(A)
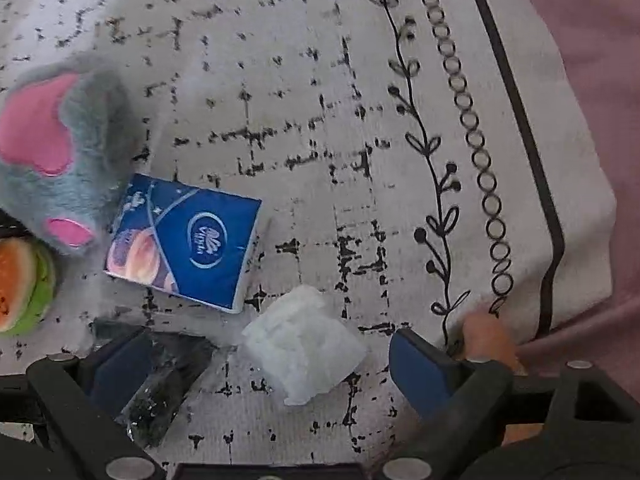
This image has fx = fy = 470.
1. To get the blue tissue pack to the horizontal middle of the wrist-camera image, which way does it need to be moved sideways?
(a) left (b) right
(b)
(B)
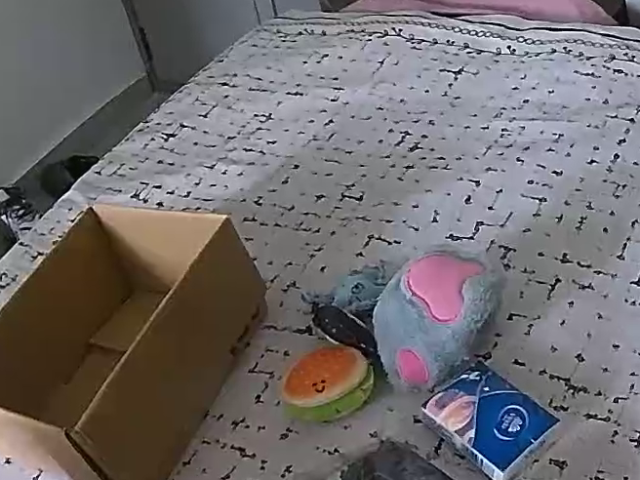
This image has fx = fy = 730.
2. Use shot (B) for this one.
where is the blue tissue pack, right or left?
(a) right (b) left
(a)
